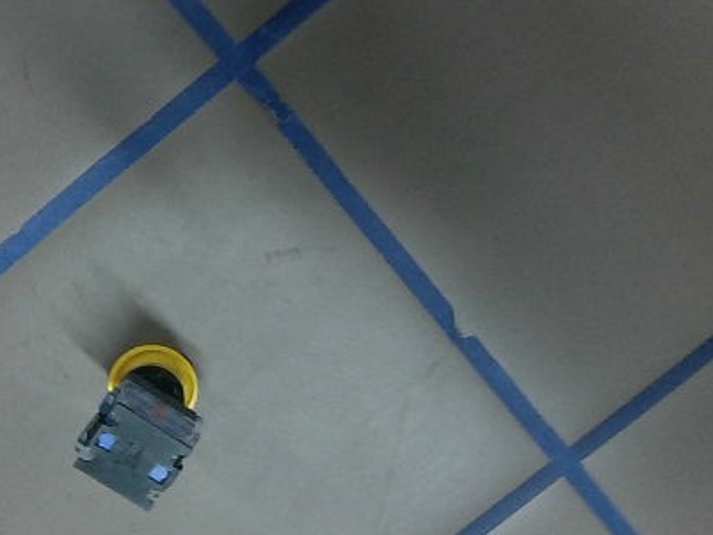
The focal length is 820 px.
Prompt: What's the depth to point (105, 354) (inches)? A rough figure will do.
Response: 14 inches

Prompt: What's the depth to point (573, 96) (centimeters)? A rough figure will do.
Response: 36 centimeters

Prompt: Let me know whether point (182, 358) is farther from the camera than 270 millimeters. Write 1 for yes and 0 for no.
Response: 1

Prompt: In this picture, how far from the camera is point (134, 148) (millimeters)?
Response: 342 millimeters

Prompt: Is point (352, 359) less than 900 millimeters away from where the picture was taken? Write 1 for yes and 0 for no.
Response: 1

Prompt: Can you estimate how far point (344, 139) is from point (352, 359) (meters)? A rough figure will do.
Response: 0.10 meters

